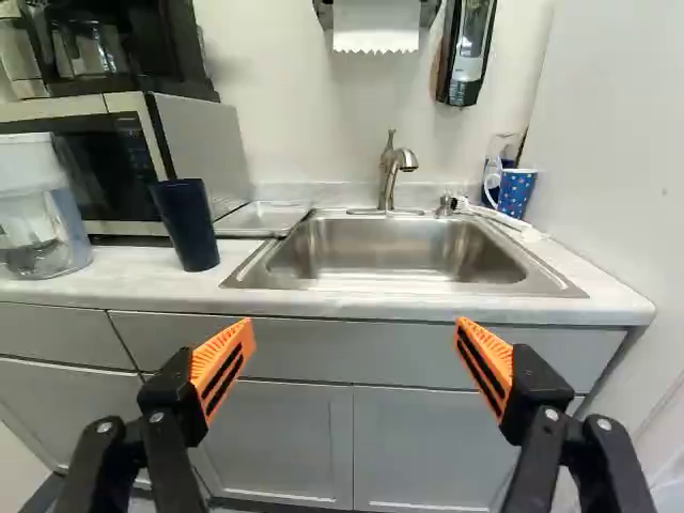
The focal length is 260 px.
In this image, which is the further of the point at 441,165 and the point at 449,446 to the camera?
the point at 441,165

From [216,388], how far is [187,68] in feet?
2.33

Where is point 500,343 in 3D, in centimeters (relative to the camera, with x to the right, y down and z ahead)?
(8.6, 4.4, 14.4)

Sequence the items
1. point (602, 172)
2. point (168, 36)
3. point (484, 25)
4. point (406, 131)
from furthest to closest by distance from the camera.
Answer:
1. point (406, 131)
2. point (484, 25)
3. point (168, 36)
4. point (602, 172)

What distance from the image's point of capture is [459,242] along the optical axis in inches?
29.23

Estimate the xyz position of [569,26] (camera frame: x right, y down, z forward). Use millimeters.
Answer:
(496, -550, 542)

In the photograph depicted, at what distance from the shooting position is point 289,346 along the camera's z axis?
43.5cm

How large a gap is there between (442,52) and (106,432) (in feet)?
2.96

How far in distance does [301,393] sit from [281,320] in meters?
0.17

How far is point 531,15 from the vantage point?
0.63m

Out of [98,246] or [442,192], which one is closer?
[98,246]

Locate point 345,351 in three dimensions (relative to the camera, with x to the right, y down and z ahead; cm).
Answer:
(-0.9, 14.3, 43.0)

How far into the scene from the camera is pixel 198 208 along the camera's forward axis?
1.415 feet

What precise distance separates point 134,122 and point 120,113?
0.090ft

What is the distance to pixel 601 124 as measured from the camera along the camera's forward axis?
46.3 cm

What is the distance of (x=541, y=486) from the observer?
0.257ft

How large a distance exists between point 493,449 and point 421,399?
226 mm

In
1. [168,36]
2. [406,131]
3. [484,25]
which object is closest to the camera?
[168,36]

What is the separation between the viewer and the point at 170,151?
0.49 metres

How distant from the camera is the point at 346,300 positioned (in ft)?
1.30

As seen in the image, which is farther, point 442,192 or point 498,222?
point 442,192

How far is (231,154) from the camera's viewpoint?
710mm

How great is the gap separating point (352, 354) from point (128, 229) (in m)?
0.57
